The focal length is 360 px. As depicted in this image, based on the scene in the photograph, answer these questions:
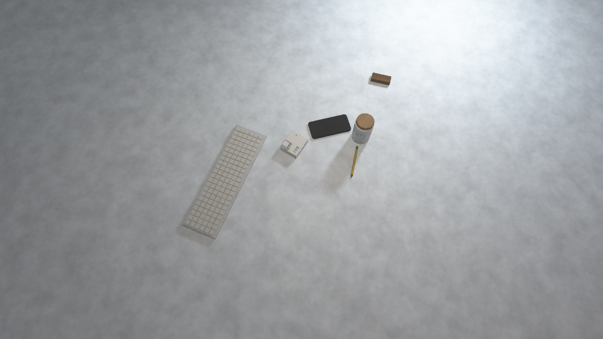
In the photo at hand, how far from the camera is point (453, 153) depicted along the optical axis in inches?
53.64

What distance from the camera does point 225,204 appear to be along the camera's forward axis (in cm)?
126.6

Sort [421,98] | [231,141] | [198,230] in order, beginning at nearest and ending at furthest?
[198,230] < [231,141] < [421,98]

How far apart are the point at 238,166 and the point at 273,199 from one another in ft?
0.60

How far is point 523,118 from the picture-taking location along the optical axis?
142.3cm

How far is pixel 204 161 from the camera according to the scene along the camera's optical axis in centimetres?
134.8

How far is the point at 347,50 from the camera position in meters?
1.55

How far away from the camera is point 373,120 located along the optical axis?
50.25 inches

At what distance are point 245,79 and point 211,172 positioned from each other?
43.8 cm

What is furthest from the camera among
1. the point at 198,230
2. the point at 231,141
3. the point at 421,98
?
the point at 421,98

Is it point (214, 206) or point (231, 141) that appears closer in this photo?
point (214, 206)

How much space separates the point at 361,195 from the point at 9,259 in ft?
4.03

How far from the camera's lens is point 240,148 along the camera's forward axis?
1.35m

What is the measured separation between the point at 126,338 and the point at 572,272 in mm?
1468

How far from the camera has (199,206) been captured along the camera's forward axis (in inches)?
49.66

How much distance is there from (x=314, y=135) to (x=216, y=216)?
47.9 centimetres

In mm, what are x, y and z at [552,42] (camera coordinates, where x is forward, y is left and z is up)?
(1574, -1112, 564)

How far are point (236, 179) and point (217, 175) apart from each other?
7.3cm

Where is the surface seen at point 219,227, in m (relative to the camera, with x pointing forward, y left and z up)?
(1.236, 0.284, -0.200)

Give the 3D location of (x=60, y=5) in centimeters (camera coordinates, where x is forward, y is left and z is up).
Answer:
(165.2, 112.0, 76.0)

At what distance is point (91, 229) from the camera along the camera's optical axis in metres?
1.25

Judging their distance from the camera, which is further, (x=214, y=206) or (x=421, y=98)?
(x=421, y=98)
